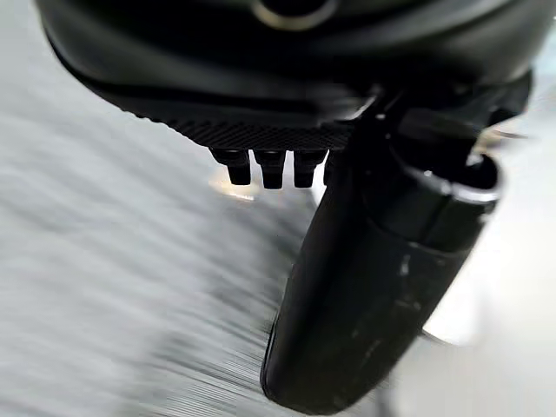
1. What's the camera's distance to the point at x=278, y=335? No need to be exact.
around 7 centimeters
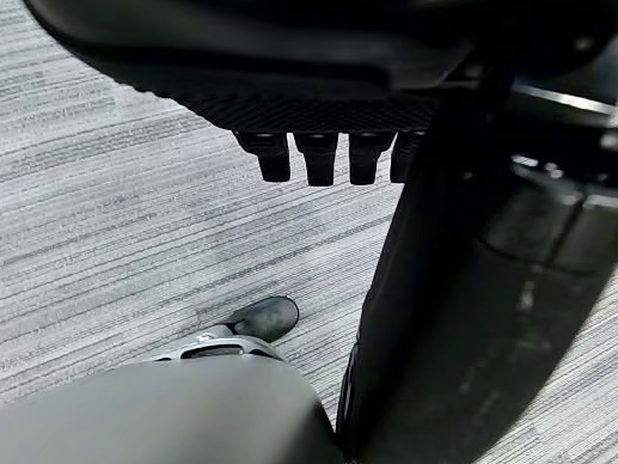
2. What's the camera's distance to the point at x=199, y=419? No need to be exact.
around 9 centimeters
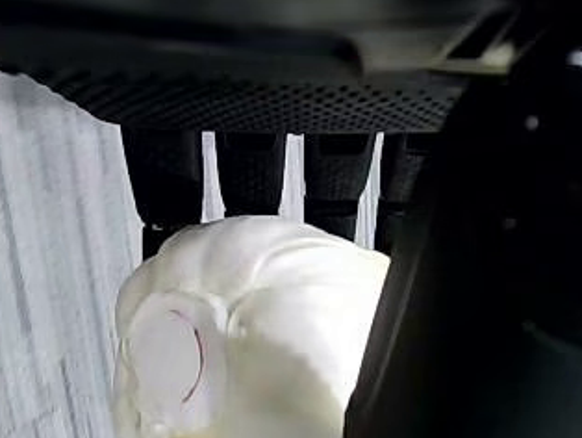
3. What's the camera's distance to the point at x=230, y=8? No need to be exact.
around 5 centimeters
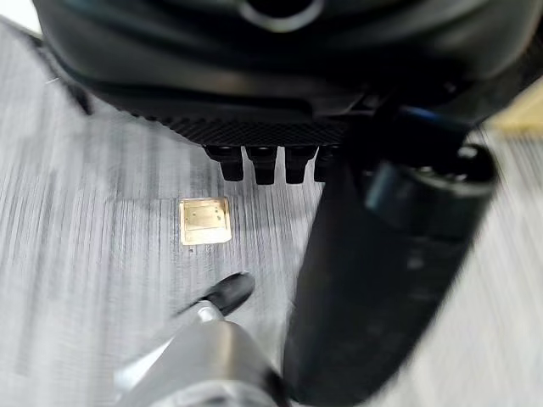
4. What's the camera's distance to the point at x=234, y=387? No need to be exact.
around 12 centimeters
